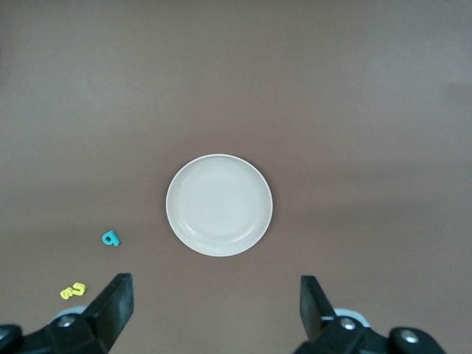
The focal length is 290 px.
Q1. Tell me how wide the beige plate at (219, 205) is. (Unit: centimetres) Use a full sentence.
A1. Measured across, the beige plate at (219, 205) comes to 19.9 centimetres.

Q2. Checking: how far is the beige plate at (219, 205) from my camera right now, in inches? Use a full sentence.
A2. From where the picture was taken, the beige plate at (219, 205) is about 21.7 inches away.

